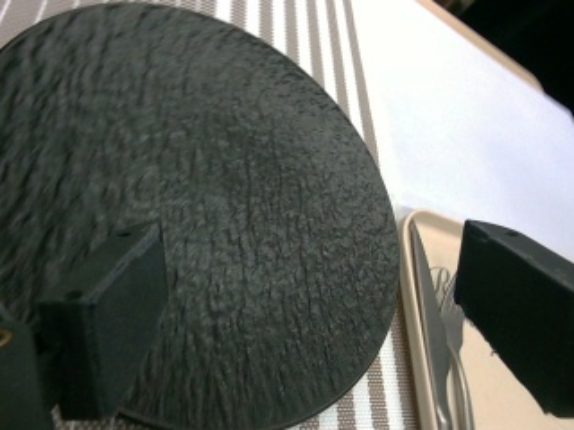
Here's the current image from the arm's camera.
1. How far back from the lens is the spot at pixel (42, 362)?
6.0 cm
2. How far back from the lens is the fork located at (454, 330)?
26.0 cm
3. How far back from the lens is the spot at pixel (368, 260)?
22.0 cm
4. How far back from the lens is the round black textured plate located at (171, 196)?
17.6 cm
